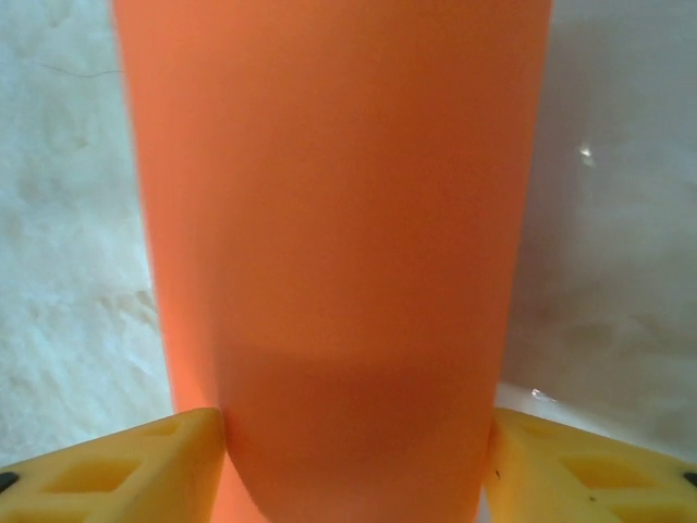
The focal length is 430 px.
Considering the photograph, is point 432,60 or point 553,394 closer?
point 432,60

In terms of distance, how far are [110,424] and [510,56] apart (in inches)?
10.84

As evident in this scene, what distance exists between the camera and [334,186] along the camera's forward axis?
0.07m

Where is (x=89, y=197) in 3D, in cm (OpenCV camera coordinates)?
(-11.2, -3.0, 18.4)

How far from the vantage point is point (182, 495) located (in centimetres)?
7.3

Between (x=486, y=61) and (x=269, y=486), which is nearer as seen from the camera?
(x=486, y=61)

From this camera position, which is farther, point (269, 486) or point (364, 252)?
point (269, 486)

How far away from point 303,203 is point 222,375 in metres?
0.04

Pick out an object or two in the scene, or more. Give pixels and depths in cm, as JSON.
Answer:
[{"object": "paper", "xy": [327, 218], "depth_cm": 7.1}]

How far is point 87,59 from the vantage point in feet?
0.51

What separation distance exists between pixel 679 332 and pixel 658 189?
0.03 meters

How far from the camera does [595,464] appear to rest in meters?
0.07

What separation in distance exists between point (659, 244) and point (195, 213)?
0.286 ft

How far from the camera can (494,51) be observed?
63mm

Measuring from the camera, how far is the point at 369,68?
0.204ft

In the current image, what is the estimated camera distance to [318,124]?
0.217 ft

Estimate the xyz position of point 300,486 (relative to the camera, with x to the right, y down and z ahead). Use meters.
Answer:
(-0.010, 0.046, 0.090)

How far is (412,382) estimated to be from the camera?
0.259ft
